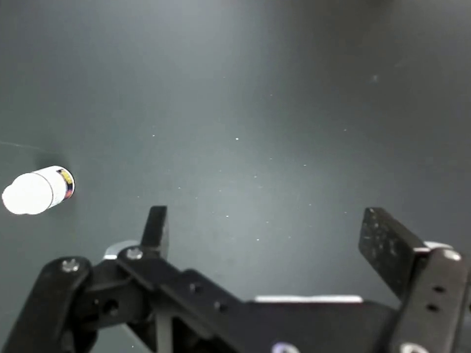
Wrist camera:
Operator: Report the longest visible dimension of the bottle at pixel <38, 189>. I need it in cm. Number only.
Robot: 10.7
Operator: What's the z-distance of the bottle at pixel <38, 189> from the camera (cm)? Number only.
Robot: 48.2
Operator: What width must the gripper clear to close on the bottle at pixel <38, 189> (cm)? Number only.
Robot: 5.6
